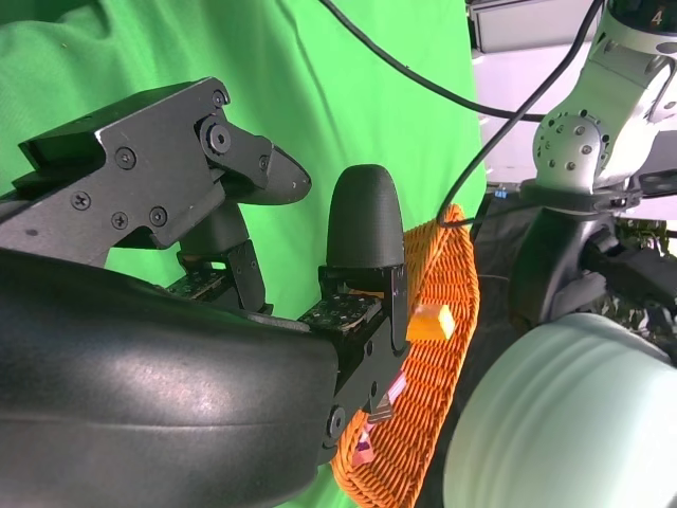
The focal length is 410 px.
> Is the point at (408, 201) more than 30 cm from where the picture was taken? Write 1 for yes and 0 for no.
1
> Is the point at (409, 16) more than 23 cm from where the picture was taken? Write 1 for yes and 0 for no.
1
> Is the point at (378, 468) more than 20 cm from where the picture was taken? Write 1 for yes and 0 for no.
1
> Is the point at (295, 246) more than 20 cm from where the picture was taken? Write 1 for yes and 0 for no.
1
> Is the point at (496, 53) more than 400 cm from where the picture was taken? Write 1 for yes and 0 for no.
0
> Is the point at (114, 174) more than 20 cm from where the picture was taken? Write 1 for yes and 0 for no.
0
